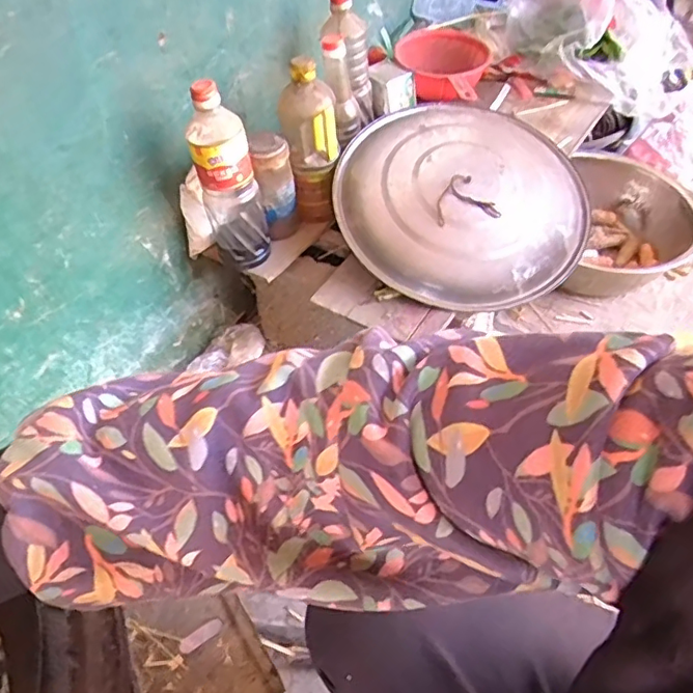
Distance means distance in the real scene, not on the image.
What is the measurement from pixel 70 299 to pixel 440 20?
3.088 feet

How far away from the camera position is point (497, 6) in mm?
1204

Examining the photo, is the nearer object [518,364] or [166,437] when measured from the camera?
[518,364]

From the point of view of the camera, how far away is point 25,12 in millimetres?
590

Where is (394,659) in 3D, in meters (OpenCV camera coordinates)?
(0.030, 0.194, 0.363)

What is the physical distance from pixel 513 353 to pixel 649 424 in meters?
0.061

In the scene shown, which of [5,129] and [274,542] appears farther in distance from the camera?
[5,129]

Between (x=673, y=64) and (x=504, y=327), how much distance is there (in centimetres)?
53.9

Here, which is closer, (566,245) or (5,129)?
(5,129)

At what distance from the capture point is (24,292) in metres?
0.714

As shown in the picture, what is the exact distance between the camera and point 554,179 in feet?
2.752

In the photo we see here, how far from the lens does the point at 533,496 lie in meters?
0.193

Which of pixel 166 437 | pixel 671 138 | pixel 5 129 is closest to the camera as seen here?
pixel 166 437

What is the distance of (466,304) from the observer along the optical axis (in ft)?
2.580

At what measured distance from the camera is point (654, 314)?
99.8 cm

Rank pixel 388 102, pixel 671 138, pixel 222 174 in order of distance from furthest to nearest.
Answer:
1. pixel 671 138
2. pixel 388 102
3. pixel 222 174

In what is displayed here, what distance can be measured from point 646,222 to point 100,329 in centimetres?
103.8

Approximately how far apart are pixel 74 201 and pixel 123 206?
80 millimetres

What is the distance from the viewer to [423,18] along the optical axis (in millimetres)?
1210

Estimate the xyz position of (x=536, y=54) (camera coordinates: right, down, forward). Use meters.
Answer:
(0.355, -0.545, 1.089)

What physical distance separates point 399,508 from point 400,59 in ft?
3.797

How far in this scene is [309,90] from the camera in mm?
800

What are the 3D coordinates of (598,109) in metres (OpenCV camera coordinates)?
(0.448, -0.422, 1.041)
